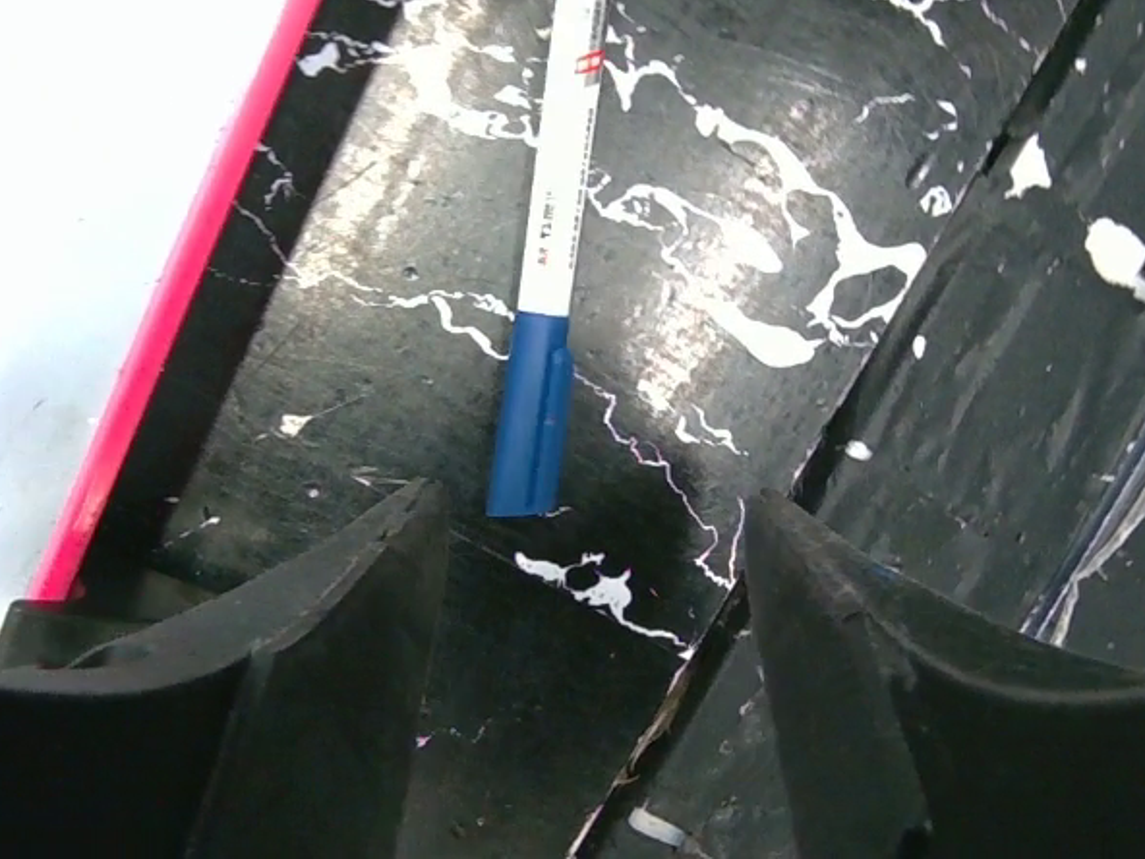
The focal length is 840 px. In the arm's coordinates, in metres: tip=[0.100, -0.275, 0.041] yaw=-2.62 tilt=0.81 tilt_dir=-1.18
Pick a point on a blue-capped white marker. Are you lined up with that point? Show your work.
Blue-capped white marker: at (532, 424)
Going straight down, the gripper lands at: (577, 478)
Gap right in the image ≈ -0.010 m
Gap up in the image ≈ 0.011 m
Image right, in the arm's axes = (cos(yaw), sin(yaw)) = (cos(-2.62), sin(-2.62)) = (-0.867, -0.498)
Image up, in the arm's axes = (-sin(yaw), cos(yaw)) = (0.498, -0.867)
Move = gap right × image right + gap up × image up = -0.010 × (-0.867, -0.498) + 0.011 × (0.498, -0.867) = (0.014, -0.005) m
Target = tip + move = (0.100, -0.275) + (0.014, -0.005) = (0.114, -0.280) m
Length of the move = √(0.014² + (-0.005)²) = 0.015 m
Lined up (within 0.02 m)? 0.015 < 0.02, so yes
